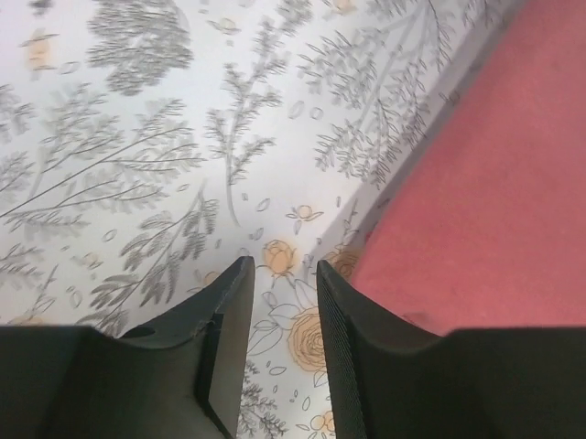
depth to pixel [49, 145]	18.6 cm.
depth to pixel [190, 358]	5.7 cm.
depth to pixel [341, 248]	20.8 cm.
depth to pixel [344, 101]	20.1 cm.
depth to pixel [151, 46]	18.8 cm.
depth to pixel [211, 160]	19.6 cm.
